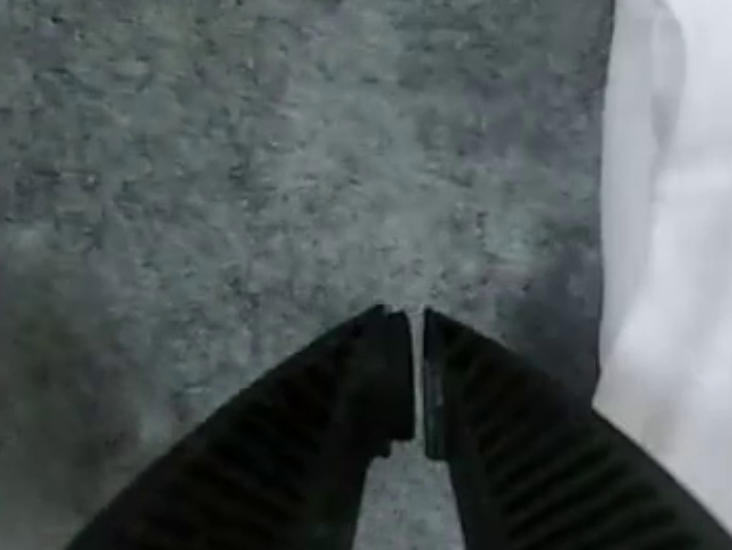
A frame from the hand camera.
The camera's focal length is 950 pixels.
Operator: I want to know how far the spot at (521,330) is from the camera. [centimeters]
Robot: Approx. 16.3 cm.
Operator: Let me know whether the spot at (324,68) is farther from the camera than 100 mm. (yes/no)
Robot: Yes.
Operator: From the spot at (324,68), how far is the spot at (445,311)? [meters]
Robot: Approx. 0.047 m.
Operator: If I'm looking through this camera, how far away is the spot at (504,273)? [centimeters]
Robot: Approx. 15.8 cm.
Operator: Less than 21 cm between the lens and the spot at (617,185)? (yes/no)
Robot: Yes.
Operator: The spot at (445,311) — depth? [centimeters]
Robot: Approx. 16.4 cm.
